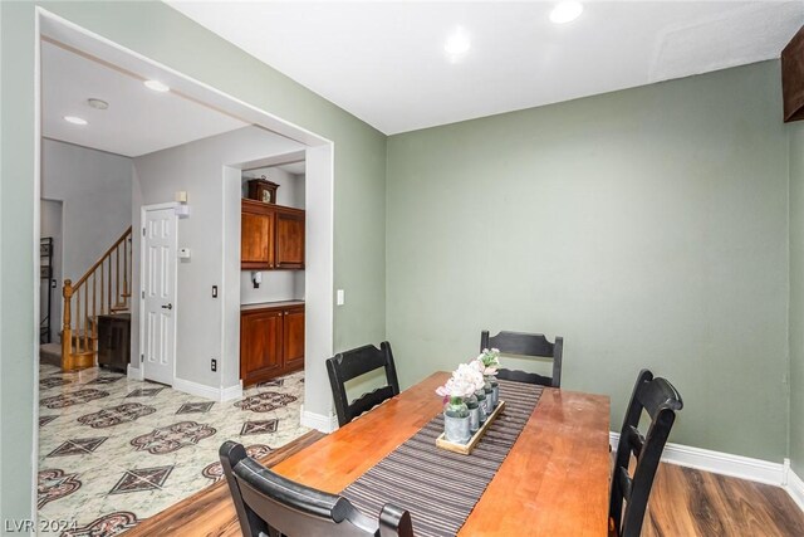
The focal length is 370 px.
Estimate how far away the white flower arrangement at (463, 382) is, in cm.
142.2
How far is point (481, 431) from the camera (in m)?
1.405
